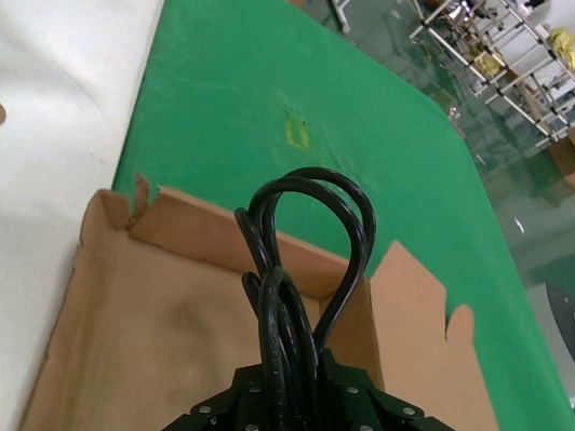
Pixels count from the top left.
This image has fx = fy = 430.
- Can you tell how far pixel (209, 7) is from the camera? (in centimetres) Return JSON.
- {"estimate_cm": 50.0}
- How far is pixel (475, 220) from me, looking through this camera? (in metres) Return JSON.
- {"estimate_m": 0.650}
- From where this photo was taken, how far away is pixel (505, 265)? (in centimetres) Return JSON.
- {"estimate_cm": 63.3}
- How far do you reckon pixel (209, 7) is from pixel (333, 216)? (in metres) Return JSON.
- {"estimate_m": 0.295}
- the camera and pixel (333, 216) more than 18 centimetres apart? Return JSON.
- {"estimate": true}
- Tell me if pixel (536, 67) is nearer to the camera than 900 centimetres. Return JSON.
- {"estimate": true}
